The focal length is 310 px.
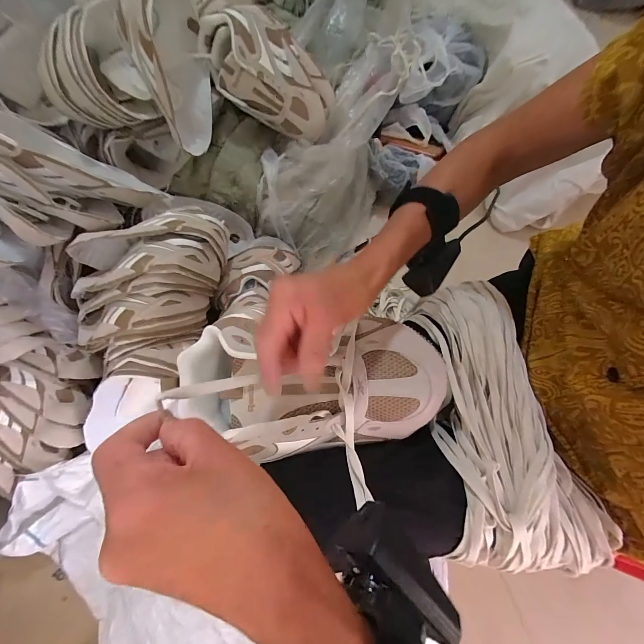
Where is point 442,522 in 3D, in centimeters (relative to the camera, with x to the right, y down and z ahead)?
(10.7, 17.8, 27.5)

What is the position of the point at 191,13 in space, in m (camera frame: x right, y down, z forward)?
(-0.236, -0.557, 0.560)

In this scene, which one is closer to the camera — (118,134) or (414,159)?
(118,134)

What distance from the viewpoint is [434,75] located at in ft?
2.335

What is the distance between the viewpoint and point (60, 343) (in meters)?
0.621

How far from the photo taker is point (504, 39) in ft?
2.476

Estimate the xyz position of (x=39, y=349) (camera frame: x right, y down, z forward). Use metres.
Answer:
(-0.546, 0.053, 0.599)

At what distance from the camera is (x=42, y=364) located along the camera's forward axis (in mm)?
599

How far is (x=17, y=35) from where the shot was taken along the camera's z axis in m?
0.561

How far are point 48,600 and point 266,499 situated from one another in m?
0.855

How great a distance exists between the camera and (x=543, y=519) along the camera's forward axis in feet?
0.889

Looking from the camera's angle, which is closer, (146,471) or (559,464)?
(146,471)

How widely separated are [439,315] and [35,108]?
0.873 m

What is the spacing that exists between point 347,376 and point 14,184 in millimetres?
601

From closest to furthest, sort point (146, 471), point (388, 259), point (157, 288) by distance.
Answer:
point (146, 471) < point (388, 259) < point (157, 288)

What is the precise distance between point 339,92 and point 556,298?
0.674 m

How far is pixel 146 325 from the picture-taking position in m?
0.508

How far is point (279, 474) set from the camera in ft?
0.932

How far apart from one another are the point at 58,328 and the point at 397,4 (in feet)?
3.979

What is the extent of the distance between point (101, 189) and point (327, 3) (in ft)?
2.383

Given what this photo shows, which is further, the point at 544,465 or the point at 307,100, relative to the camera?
the point at 307,100

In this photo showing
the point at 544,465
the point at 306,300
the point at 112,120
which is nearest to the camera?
the point at 306,300

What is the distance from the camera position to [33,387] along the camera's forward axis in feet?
1.977
